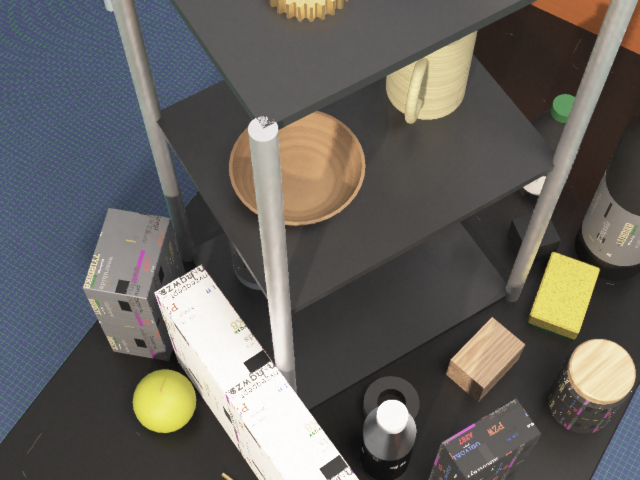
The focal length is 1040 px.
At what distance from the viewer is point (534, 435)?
0.967 m

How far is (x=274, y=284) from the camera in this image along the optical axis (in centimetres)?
81.3

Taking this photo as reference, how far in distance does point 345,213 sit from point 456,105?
0.155m

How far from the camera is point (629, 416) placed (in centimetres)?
185.4

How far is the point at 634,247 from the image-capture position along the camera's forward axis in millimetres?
1158

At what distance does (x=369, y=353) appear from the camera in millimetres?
1184

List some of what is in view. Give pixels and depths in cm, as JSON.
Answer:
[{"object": "block", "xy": [485, 359], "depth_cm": 114.0}, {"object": "bottle", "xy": [387, 441], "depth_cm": 101.2}]

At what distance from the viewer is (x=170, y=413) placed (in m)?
1.105

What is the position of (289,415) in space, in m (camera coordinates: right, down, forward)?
(-0.028, 0.162, 0.961)

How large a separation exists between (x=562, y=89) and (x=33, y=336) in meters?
1.087

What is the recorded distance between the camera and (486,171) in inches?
37.73

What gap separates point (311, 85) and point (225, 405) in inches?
18.07

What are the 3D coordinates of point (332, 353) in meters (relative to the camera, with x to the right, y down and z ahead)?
(0.014, 0.129, 1.184)

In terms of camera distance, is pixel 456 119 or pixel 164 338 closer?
pixel 456 119

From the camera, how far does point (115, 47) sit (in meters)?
2.238

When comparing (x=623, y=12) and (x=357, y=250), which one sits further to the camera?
(x=357, y=250)

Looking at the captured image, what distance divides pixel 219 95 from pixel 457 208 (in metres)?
0.253

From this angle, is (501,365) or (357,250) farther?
(501,365)
